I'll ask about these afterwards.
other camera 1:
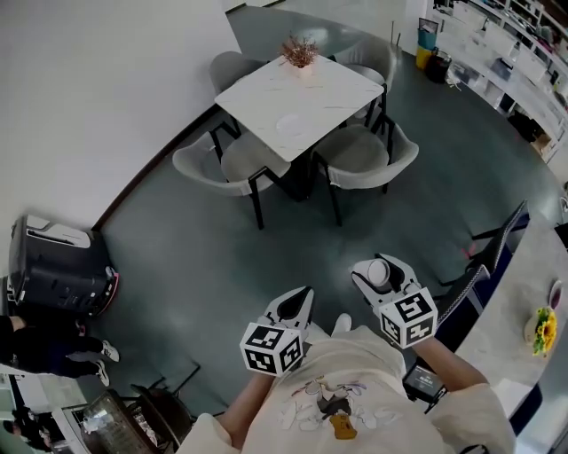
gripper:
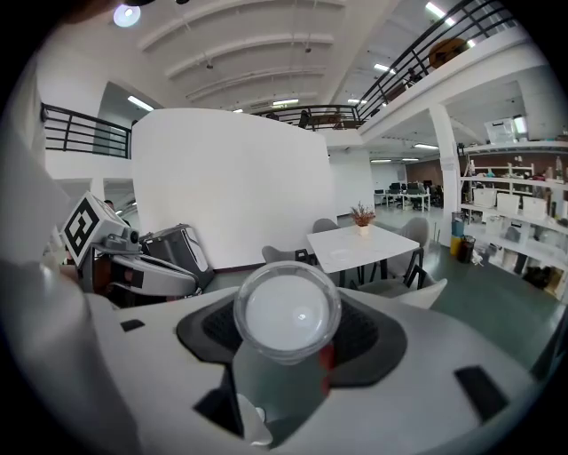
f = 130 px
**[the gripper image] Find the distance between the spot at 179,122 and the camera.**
about 1.64 metres

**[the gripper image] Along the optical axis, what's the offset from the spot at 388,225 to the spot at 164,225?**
about -1.38 metres

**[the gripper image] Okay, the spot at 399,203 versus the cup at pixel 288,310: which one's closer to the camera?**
the cup at pixel 288,310

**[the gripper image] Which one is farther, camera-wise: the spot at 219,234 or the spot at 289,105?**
the spot at 289,105

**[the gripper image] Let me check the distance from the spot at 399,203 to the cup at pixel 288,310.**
about 7.16 metres

